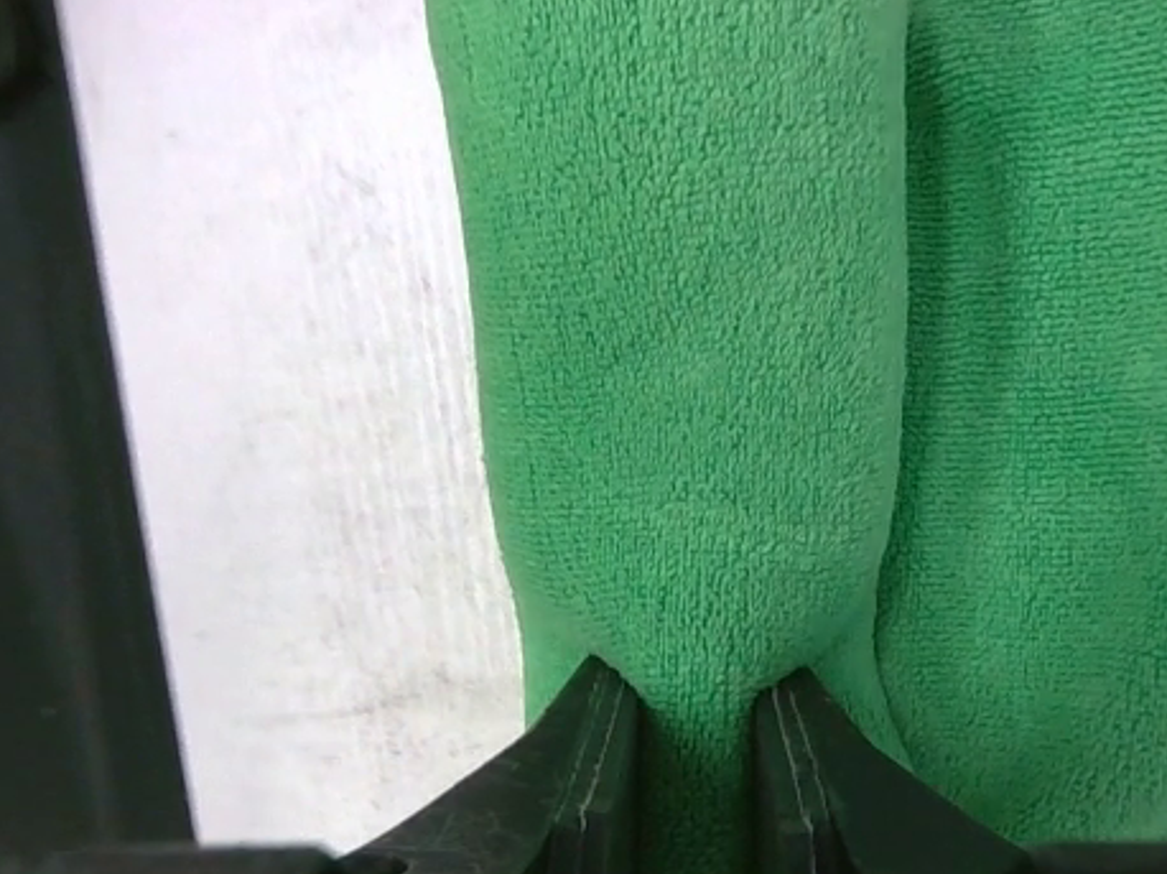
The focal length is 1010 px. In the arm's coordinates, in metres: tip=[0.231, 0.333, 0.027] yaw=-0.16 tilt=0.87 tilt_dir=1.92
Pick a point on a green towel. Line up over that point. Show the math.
Green towel: at (696, 317)
Going straight down, the gripper lands at: (754, 637)
Error right in the picture ≈ 0.013 m (measured in the arm's xy plane; from this camera angle, the point appears left of the landing spot)
Error up in the picture ≈ 0.050 m
Picture right, in the arm's axes = (cos(yaw), sin(yaw)) = (cos(-0.16), sin(-0.16)) = (0.987, -0.159)
Picture up, in the arm's axes = (-sin(yaw), cos(yaw)) = (0.159, 0.987)
Move = error right × picture right + error up × picture up = 0.013 × (0.987, -0.159) + 0.050 × (0.159, 0.987) = (0.021, 0.047) m
New position = tip + move = (0.231, 0.333) + (0.021, 0.047) = (0.252, 0.380) m
Length of the move = √(0.021² + 0.047²) = 0.051 m
Lined up to begin with (within 0.02 m)? 0.051 ≥ 0.02, so no
